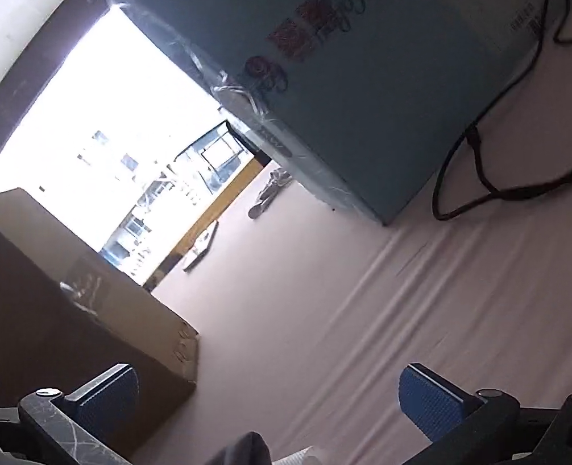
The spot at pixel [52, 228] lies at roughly 40.1 centimeters from the camera.
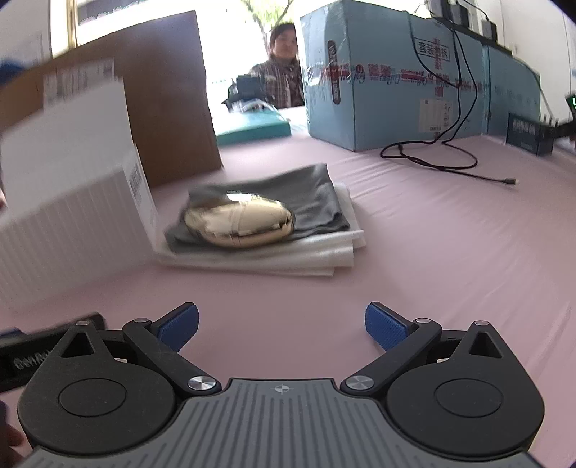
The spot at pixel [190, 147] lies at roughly 40.0 centimeters from the camera.
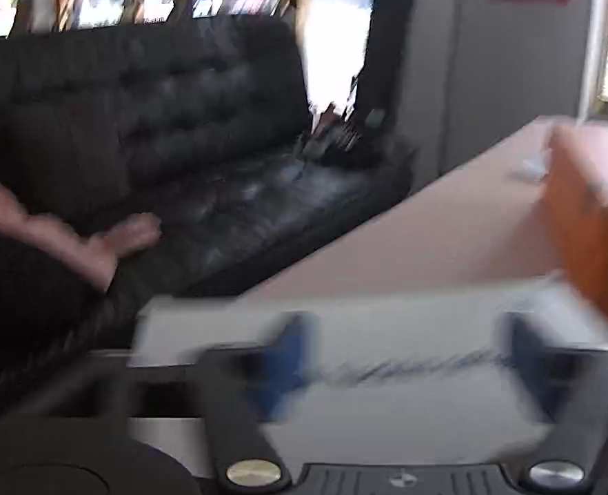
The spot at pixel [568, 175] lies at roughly 48.5 centimeters from the camera.
